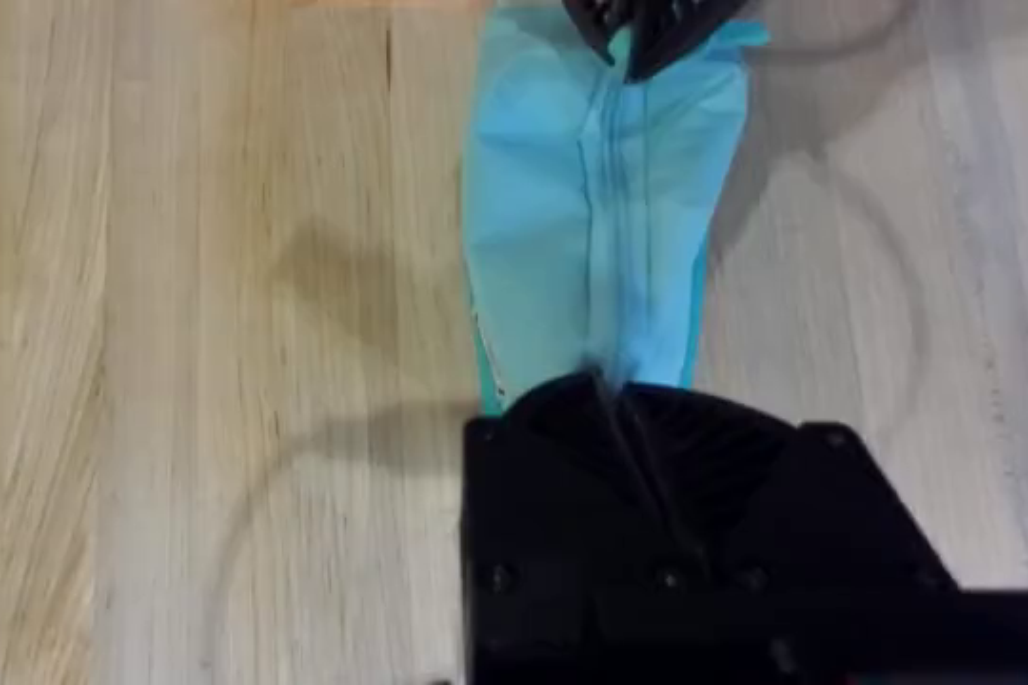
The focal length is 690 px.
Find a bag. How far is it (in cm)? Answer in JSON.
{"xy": [596, 210], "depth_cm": 21.2}
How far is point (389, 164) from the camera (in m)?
0.314
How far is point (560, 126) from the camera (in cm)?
22.4
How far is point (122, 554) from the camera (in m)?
0.299
